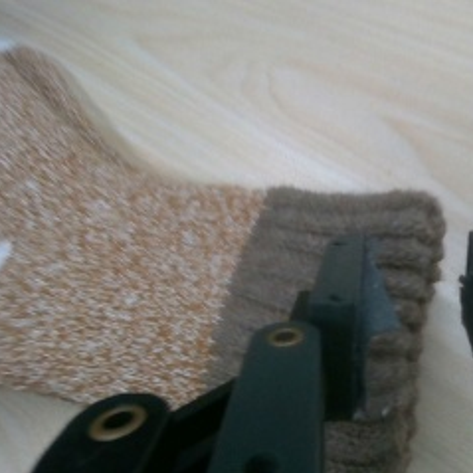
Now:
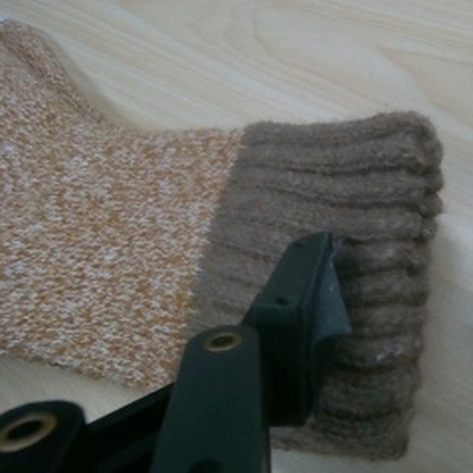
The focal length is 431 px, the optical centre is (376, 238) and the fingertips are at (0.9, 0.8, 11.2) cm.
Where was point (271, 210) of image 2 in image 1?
[290, 267]
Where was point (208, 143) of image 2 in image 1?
[232, 201]
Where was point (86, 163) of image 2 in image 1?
[109, 207]
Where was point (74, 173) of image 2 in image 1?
[97, 215]
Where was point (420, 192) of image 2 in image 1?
[426, 260]
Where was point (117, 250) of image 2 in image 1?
[138, 294]
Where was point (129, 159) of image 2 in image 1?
[153, 207]
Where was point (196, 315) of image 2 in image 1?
[217, 362]
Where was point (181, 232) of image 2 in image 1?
[202, 282]
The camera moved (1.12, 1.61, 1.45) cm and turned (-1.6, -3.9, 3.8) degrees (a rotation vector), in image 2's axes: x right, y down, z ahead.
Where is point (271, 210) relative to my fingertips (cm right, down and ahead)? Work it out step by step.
Match in image 1: (290, 267)
Lens distortion: small
Corrected for the turn = (290, 267) rotated by (1.6, 3.9, -3.8) degrees = (322, 259)
Parallax in x = 322 − 271 = 51 px
Pixels from centre = 322 − 376 = -54 px
Depth = (focal length × move right − pixels from centre × move ahead) / parallax = (431 × 1.12 − (-54) × 1.45) / 51 = (482.72 − (-78.3)) / 51 = 561.02 / 51 = 11.0 cm
Right of the camera = (x − centre x) × depth / focal length = (271 − 376) × 11.0 / 431 = -2.7 cm
Down from the camera = (y − centre y) × depth / focal length = (210 − 238) × 11.0 / 431 = -0.7 cm
From the fingertips = (right, down, depth) − fingertips = (-2.7, -0.7, 11.0) − (0.9, 0.8, 11.2) = (-3.6, -1.5, -0.2) cm
Between the fingers? maybe
